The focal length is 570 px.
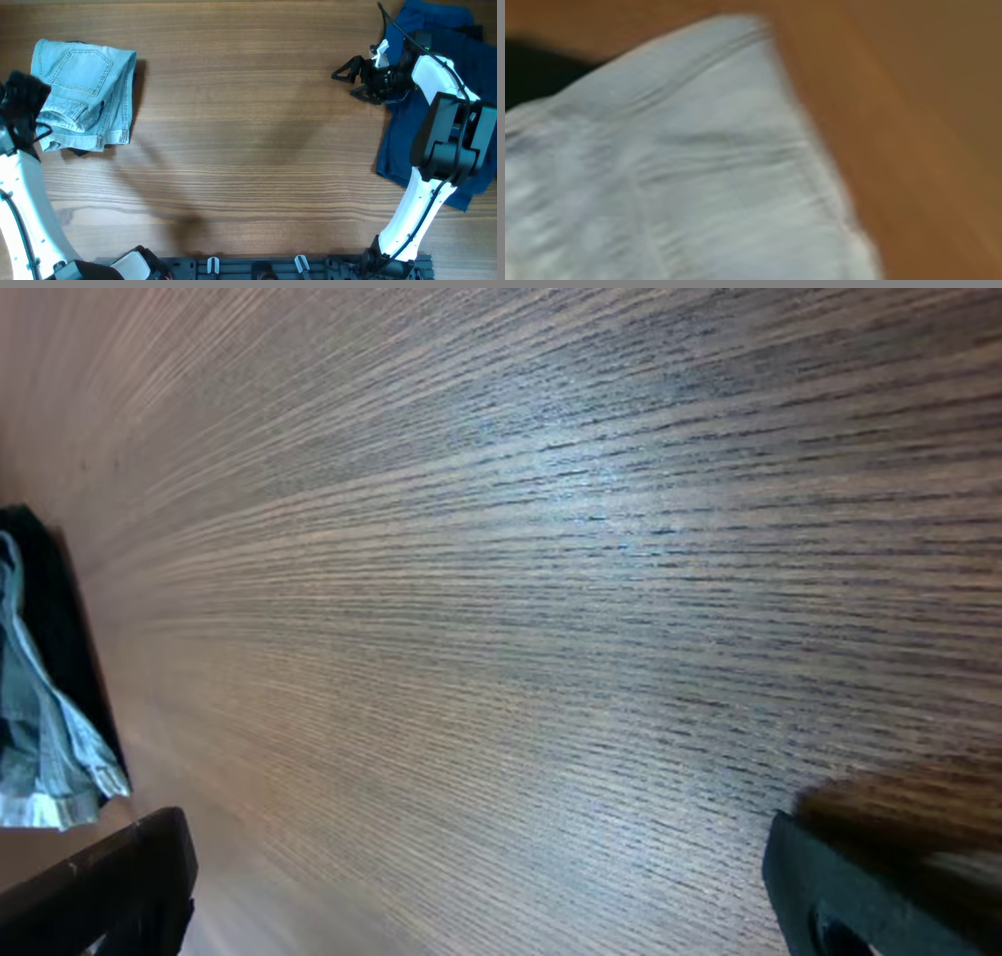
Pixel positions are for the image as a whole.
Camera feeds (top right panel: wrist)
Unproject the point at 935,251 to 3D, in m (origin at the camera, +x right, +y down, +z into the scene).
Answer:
(0.158, 0.097, 0.497)

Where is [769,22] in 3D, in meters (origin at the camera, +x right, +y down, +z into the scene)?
(0.014, -0.100, 0.507)

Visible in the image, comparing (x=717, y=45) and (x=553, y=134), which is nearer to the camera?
(x=553, y=134)

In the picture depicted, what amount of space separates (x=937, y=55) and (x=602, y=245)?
0.337 m

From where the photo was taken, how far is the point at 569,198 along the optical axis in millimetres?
278

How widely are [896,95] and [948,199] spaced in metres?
0.106

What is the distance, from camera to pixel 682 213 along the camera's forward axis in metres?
0.307

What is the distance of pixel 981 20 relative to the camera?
0.456 meters

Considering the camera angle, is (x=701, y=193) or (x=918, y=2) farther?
(x=918, y=2)

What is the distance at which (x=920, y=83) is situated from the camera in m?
0.519

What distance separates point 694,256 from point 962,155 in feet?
1.028

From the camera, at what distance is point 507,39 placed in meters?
0.374

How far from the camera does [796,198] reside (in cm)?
34.7

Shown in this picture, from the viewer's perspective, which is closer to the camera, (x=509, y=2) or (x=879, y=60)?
(x=509, y=2)

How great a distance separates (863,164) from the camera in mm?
496

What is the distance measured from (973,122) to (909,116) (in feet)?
0.198

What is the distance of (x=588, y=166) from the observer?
0.930ft
